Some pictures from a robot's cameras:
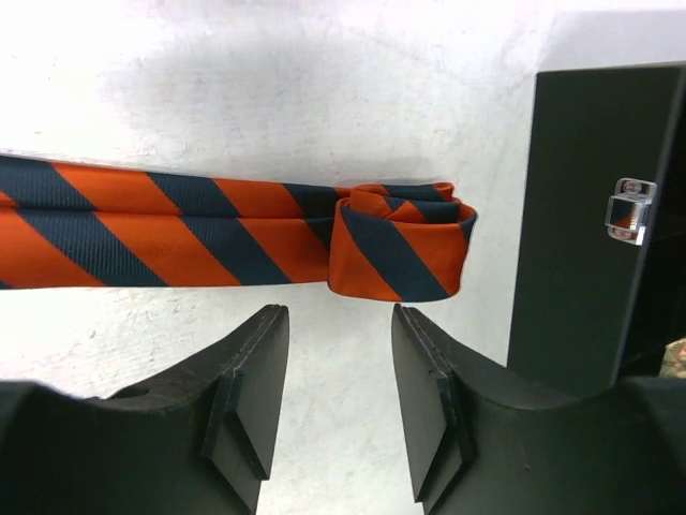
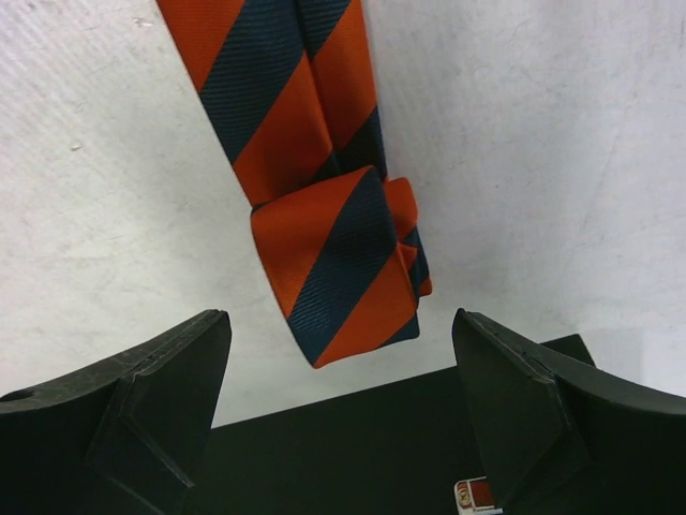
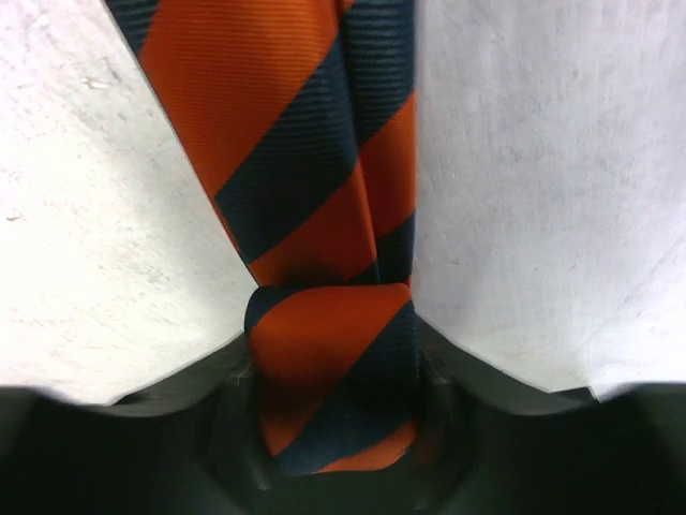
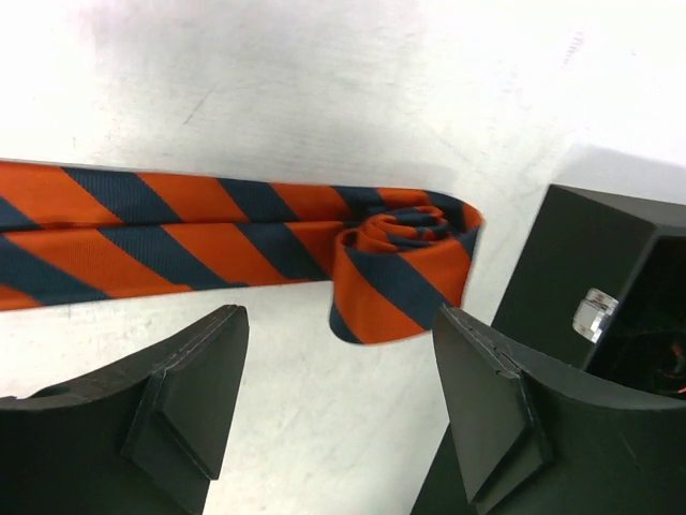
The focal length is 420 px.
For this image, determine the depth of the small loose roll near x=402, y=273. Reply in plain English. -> 190 mm.
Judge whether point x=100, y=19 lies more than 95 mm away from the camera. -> yes
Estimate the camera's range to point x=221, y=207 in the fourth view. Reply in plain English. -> Maybe 197 mm.
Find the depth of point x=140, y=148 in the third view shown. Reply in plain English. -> I'd estimate 93 mm.
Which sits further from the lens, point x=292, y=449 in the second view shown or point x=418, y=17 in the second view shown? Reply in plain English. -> It's point x=292, y=449 in the second view shown.
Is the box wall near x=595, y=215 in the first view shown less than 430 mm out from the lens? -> yes
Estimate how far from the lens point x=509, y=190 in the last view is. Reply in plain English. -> 278 mm or so.
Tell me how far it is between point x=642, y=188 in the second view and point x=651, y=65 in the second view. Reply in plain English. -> About 49 mm, straight-line.
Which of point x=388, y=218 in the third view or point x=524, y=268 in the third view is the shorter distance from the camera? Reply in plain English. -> The closer one is point x=388, y=218 in the third view.
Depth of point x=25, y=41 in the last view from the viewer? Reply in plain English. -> About 147 mm.
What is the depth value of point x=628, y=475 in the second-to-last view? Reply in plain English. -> I'd say 29 mm.
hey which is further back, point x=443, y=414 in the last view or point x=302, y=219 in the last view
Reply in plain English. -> Farther: point x=443, y=414 in the last view
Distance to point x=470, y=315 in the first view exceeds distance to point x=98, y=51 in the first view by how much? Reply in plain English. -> Around 126 mm, I think.
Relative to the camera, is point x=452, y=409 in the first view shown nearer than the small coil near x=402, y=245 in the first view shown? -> yes
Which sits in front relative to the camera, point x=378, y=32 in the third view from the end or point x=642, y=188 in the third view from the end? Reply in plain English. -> That would be point x=378, y=32 in the third view from the end.
